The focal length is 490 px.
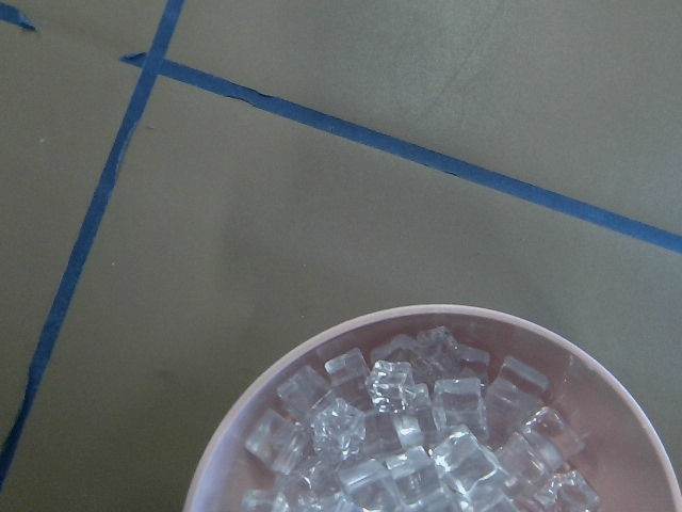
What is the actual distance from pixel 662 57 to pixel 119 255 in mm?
354

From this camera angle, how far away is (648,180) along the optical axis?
0.992 feet

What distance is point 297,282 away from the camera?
0.294 m

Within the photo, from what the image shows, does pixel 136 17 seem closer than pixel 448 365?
No

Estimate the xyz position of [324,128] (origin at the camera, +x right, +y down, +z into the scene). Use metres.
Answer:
(-0.011, -0.076, 0.298)

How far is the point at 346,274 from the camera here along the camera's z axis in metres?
0.295

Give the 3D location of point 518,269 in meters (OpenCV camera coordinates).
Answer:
(0.106, 0.009, 0.298)

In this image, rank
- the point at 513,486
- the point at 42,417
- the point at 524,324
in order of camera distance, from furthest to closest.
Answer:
the point at 42,417 → the point at 513,486 → the point at 524,324

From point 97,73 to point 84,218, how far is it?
8.8cm

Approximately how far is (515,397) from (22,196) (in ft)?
0.980

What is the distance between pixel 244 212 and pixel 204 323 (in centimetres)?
7.0

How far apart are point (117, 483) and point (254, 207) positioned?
0.180 metres

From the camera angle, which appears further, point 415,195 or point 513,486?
point 415,195

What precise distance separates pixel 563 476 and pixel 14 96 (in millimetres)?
371

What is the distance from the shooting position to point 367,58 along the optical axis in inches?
11.85

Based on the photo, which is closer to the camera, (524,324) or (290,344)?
(524,324)

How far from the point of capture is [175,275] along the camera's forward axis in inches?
11.53

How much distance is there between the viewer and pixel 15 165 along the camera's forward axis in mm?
293

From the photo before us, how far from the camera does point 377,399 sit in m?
0.240

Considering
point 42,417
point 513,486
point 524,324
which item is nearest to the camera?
point 524,324

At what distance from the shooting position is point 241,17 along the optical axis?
0.984 feet

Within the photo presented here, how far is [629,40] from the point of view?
306mm

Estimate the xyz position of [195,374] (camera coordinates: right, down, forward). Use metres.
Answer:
(-0.087, 0.071, 0.291)
